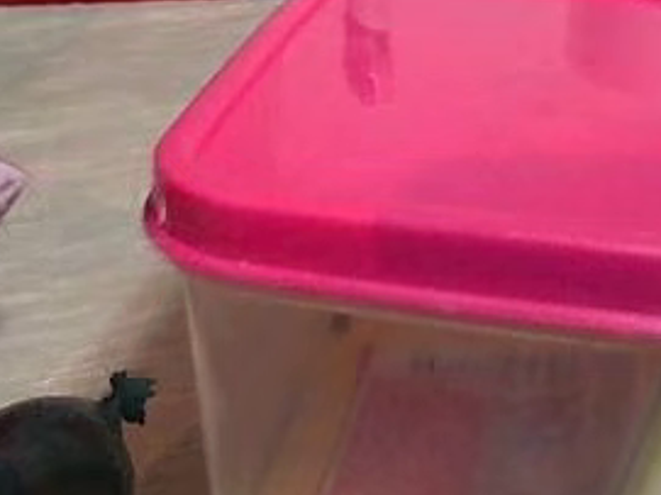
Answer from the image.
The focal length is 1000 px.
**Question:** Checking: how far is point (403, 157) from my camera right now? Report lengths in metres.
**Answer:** 0.105 metres

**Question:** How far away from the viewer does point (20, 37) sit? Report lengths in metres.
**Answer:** 0.335 metres

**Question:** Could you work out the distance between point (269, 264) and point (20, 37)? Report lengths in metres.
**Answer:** 0.266 metres

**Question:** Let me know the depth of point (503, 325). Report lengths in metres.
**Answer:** 0.091 metres

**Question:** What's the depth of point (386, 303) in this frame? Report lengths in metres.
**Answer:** 0.094 metres

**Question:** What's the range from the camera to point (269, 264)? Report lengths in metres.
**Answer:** 0.096 metres

